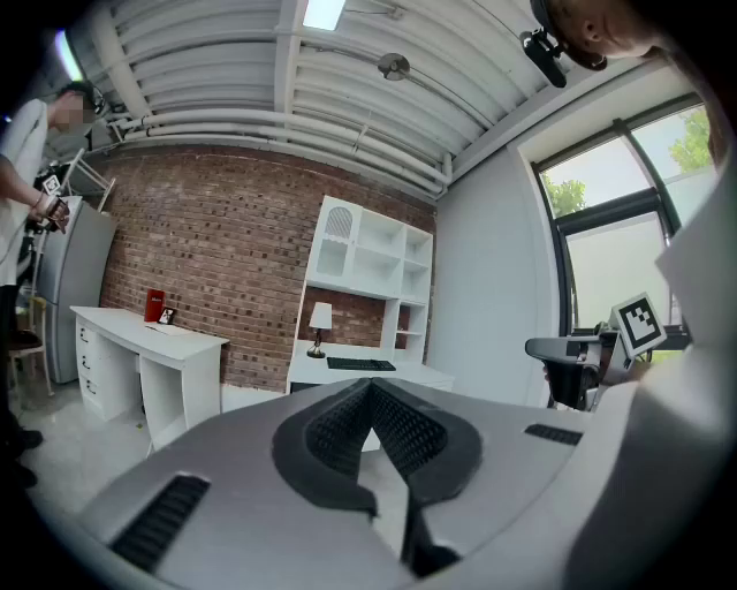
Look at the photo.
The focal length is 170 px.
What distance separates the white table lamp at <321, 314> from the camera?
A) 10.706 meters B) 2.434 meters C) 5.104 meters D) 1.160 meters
D) 1.160 meters
